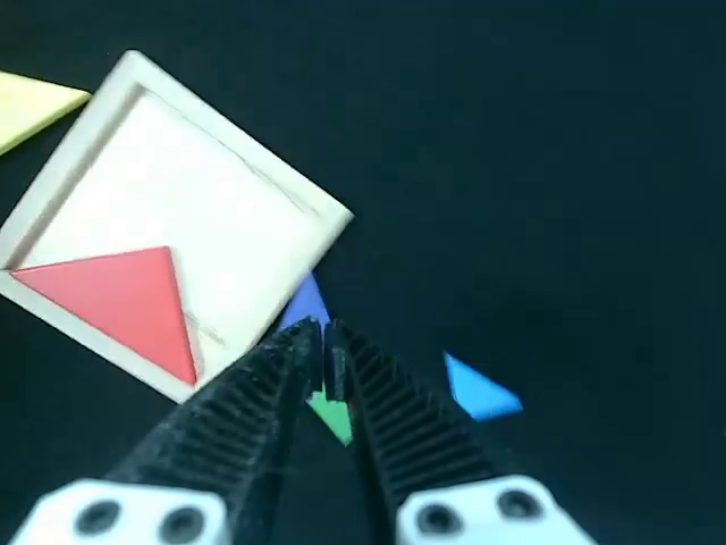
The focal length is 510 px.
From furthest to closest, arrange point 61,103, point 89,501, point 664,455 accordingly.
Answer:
point 664,455, point 61,103, point 89,501

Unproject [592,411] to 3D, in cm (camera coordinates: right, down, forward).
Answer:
(13.2, 8.2, 28.9)

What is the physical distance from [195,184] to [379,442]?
0.19 m

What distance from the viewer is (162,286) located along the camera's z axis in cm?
24.6

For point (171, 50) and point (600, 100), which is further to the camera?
point (600, 100)

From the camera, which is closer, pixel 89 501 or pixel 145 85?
pixel 89 501

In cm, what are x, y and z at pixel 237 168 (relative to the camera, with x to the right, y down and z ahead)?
(-5.7, -4.6, 24.6)

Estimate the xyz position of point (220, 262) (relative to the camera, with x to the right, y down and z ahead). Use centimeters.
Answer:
(-6.6, -0.1, 24.9)

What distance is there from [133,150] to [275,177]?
0.216ft

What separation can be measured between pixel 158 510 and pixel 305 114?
0.682ft

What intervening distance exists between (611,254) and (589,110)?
7.7 centimetres

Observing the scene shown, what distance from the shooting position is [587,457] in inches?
11.46

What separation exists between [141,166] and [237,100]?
0.06 meters

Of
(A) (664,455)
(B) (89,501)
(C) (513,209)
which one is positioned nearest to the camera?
(B) (89,501)

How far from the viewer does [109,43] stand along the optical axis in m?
0.23

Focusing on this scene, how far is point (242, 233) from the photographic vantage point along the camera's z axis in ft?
0.82

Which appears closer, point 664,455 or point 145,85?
point 145,85

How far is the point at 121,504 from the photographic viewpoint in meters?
0.07

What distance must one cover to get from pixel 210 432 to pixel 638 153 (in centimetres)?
26.9

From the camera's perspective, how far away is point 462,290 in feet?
0.89

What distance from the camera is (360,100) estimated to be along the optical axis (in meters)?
0.25

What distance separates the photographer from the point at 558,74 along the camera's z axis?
0.27 m

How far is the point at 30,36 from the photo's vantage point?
9.06 inches
